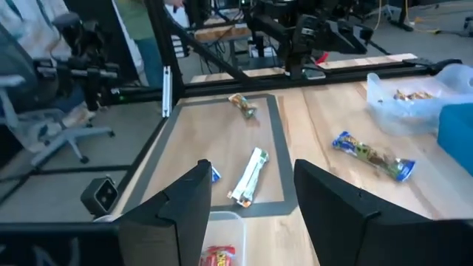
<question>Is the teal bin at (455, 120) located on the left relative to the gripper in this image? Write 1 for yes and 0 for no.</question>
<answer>0</answer>
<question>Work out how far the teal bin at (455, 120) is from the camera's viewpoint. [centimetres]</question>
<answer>Estimated at 38.3 centimetres.</answer>
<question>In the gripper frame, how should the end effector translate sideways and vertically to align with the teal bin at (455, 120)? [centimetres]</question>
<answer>Move 34.4 centimetres right and 6.2 centimetres down.</answer>
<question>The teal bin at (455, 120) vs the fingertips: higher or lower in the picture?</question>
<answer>In the picture, the teal bin at (455, 120) appears higher than the fingertips.</answer>
